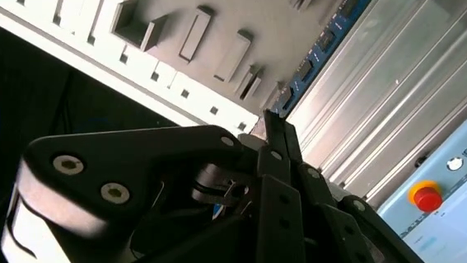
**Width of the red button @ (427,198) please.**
About 2.7 centimeters, judging by the image.

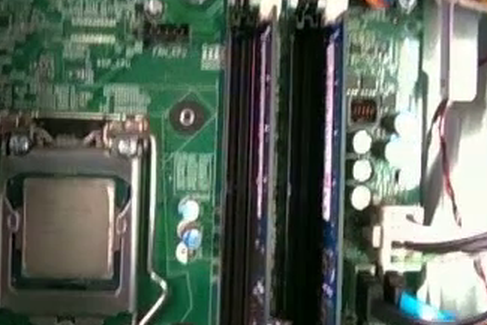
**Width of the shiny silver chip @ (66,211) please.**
About 3.0 centimeters, judging by the image.

